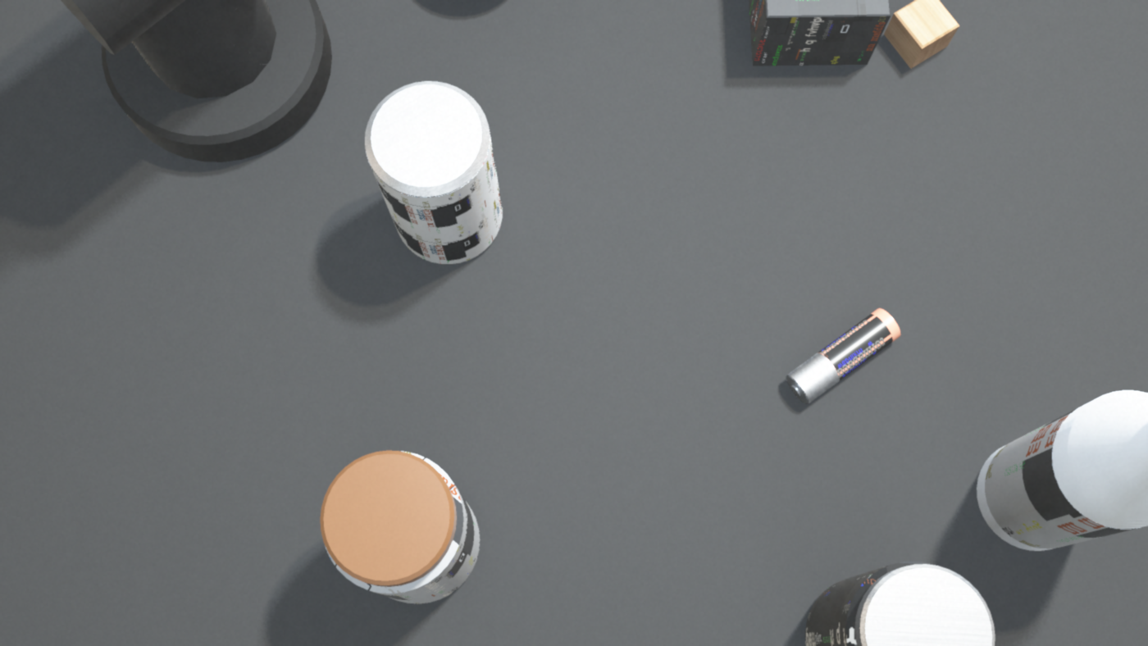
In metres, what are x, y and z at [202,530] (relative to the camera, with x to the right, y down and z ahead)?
(-0.215, 0.120, 0.720)

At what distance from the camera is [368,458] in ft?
1.966

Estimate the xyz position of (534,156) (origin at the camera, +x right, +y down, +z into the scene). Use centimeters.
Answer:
(-2.5, -10.5, 78.1)

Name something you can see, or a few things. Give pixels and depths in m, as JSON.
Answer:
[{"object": "cube", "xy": [921, 30], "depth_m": 0.771}, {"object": "can", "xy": [436, 170], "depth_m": 0.648}]

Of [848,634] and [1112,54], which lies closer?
[848,634]

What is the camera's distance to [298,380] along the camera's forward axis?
2.440 feet

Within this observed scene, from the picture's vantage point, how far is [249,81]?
75.5 cm

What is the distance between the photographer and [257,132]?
0.753 meters

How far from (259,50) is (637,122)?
0.770ft

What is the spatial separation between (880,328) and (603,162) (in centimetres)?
19.8

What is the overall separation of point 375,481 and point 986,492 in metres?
0.348

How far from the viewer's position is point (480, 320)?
2.471 feet

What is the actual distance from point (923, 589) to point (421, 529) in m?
0.236

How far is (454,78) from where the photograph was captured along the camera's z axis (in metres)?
0.796

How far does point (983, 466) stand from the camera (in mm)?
728

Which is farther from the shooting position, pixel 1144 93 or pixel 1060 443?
pixel 1144 93

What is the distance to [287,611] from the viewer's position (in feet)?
2.324

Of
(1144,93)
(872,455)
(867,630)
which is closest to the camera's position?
(867,630)
